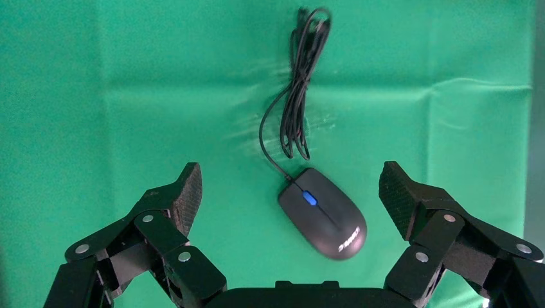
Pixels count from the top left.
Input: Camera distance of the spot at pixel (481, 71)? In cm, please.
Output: That's 35.1 cm.
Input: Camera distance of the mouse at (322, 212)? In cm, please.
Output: That's 29.0 cm.
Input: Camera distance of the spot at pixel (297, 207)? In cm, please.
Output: That's 29.2 cm.
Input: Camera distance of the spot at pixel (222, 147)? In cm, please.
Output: That's 28.7 cm.
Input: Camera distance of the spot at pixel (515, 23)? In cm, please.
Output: That's 35.5 cm.
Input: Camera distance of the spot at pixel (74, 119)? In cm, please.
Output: That's 25.0 cm.
